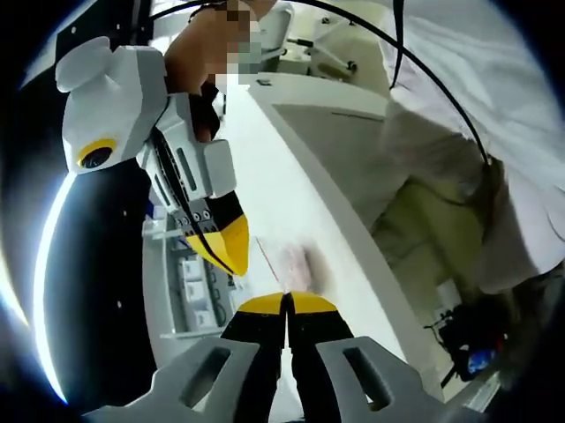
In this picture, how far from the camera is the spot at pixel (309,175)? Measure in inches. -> Estimated at 5.9 in.
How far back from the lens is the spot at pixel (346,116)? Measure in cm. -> It's roughly 33.4 cm from the lens.
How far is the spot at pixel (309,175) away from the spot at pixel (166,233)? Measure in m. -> ~2.963 m
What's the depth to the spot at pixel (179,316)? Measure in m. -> Looks like 2.029 m.
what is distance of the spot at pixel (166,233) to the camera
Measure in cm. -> The spot at pixel (166,233) sits about 243.0 cm away.
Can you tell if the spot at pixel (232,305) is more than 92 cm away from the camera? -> yes
